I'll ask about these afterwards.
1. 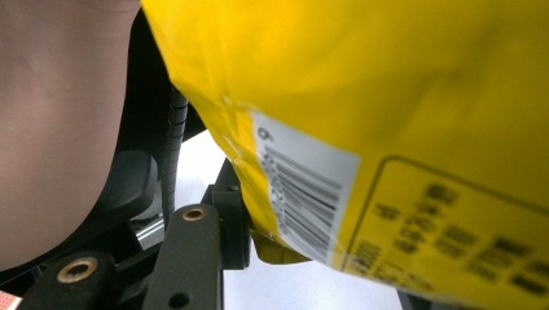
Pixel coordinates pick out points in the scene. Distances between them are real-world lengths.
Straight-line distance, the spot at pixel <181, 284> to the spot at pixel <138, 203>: 8.4 inches.
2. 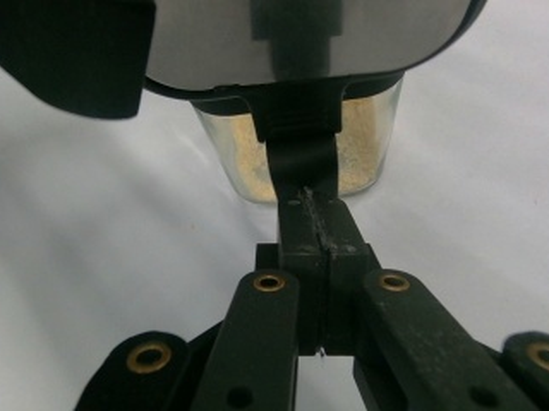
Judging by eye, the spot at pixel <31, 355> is 6.5 inches from the camera.
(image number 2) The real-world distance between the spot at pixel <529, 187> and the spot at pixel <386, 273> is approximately 4.8 inches.
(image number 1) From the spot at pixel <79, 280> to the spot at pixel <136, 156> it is 9.5 inches.
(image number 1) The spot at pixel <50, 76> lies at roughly 5.4 inches from the camera.
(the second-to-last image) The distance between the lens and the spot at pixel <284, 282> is 8.5 inches.
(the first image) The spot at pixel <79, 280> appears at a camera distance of 2.5 inches.
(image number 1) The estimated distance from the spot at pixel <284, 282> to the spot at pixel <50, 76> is 7.8 inches.
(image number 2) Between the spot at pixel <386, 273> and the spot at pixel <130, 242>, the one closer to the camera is the spot at pixel <386, 273>.
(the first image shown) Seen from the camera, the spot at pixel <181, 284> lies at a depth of 2.4 inches.
